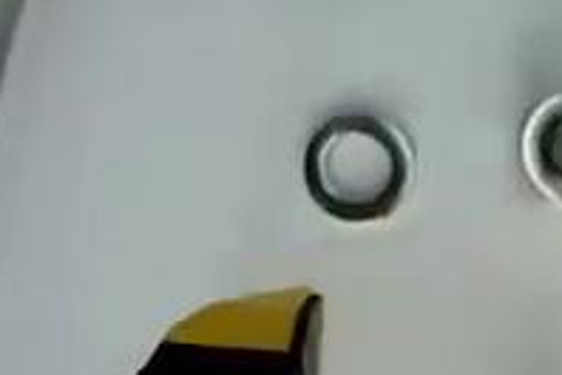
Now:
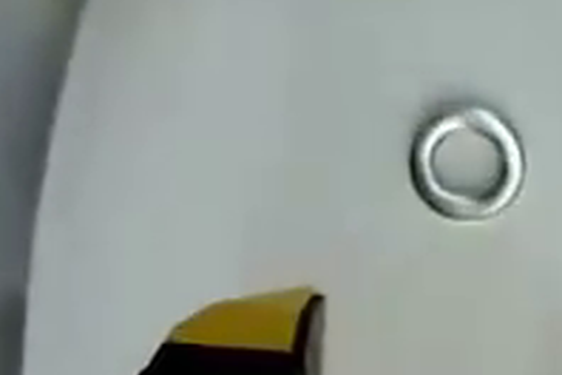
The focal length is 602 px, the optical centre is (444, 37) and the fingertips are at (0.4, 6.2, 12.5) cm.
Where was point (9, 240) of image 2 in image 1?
out of view
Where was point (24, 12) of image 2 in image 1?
out of view
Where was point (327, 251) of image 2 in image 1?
[229, 250]
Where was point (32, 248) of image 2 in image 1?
out of view
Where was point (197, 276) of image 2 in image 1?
[115, 271]
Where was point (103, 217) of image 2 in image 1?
[33, 210]
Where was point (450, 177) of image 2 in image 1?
[343, 182]
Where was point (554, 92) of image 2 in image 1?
[449, 103]
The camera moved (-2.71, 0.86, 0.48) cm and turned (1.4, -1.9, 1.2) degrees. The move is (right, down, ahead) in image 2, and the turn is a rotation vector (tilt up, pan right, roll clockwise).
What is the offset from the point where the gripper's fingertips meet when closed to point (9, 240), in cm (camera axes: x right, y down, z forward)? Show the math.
Same point in image 1: out of view, so can't triangulate
Estimated depth ≈ 17.7 cm
Right of the camera ≈ -16.7 cm
Down from the camera ≈ 7.8 cm
From the fingertips = (right, down, depth) - fingertips = (-16.7, 7.8, 17.7) - (0.4, 6.2, 12.5) = (-17.1, 1.6, 5.2) cm
Between the fingers? no
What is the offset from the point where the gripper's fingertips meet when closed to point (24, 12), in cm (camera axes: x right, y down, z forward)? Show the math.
Same point in image 1: out of view, so can't triangulate
Estimated depth ≈ 20.0 cm
Right of the camera ≈ -17.0 cm
Down from the camera ≈ -1.0 cm
From the fingertips = (right, down, depth) - fingertips = (-17.0, -1.0, 20.0) - (0.4, 6.2, 12.5) = (-17.4, -7.2, 7.5) cm
Between the fingers? no
